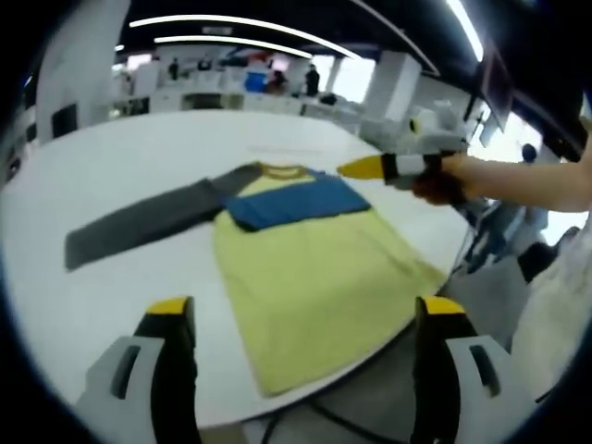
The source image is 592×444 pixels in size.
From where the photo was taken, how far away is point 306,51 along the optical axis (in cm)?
549.0

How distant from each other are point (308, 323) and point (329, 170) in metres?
0.46

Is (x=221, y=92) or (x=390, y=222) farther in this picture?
(x=221, y=92)

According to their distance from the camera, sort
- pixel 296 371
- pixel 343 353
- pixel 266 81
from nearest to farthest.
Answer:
pixel 296 371, pixel 343 353, pixel 266 81

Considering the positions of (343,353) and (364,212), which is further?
(364,212)

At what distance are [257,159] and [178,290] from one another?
404mm

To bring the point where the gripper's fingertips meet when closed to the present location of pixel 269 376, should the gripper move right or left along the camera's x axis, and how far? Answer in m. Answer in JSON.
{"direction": "left", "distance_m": 0.031}

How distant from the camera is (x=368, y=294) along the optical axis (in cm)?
25.8

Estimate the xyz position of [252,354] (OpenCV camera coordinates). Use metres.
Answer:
(-0.053, 0.142, 0.160)

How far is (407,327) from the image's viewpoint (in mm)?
233

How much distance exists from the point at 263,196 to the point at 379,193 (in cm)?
34.5

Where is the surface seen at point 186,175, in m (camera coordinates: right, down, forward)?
(-0.257, -0.089, 0.371)

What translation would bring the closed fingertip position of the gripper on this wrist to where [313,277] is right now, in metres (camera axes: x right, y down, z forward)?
(0.016, 0.034, 0.136)

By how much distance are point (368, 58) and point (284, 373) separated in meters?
6.92

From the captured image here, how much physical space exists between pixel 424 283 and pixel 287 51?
805.1cm

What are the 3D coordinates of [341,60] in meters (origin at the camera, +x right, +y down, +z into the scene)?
(1.336, -5.425, 5.208)

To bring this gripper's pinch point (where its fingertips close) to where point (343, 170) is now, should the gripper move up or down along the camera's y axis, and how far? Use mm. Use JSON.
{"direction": "up", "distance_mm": 100}

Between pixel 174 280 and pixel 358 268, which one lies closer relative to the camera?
pixel 174 280

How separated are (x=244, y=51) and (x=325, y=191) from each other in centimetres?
751.7

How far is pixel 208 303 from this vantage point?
190 mm

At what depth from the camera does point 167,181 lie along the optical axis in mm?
335

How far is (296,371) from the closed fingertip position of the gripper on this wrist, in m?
0.11

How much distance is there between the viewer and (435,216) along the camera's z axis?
544 mm

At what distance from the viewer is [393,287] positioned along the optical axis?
278 mm

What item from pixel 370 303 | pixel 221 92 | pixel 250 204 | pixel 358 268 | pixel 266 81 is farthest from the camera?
pixel 266 81

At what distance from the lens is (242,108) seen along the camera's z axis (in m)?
2.09

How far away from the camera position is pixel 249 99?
202.8cm
